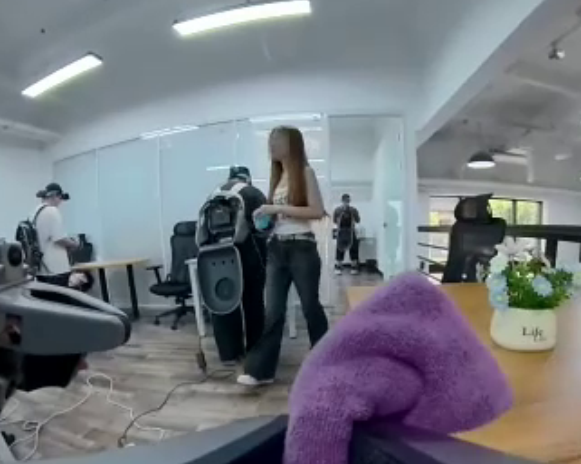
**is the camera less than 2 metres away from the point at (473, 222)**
Yes

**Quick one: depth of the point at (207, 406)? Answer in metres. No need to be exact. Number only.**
1.4

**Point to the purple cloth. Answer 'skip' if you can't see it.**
(380, 359)

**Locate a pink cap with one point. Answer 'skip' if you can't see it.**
skip

